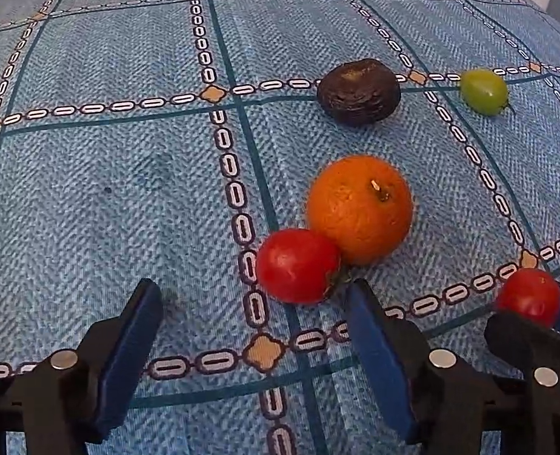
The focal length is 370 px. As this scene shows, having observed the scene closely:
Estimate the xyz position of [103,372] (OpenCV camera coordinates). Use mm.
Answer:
(-39, 33, 73)

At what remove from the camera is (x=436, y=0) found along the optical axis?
0.922 ft

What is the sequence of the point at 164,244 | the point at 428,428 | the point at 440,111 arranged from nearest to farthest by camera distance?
the point at 428,428, the point at 164,244, the point at 440,111

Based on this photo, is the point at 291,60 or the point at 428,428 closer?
the point at 428,428

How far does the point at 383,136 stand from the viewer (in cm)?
17.8

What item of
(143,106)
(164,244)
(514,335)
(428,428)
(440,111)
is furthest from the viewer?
(440,111)

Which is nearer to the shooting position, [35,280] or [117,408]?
[117,408]

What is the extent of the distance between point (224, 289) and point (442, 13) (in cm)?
29.7

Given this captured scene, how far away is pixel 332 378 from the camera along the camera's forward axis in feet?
0.379

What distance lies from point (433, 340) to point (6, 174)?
193mm

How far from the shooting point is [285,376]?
0.374 feet

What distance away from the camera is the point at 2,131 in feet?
0.490

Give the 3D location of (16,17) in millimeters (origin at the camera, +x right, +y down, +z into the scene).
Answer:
(-215, -169, 213)

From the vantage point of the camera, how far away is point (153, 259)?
0.130m

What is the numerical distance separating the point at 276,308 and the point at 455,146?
127 mm

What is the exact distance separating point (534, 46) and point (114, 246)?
1.166 ft

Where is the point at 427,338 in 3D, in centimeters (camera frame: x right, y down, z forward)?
(5.4, 4.1, 12.5)

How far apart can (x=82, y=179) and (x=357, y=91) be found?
0.426 ft

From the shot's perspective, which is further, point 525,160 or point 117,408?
point 525,160

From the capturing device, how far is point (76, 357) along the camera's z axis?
0.074 meters

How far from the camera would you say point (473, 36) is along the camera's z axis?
0.801ft

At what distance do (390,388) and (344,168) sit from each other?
2.85 inches

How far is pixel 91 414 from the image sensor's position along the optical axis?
64 mm
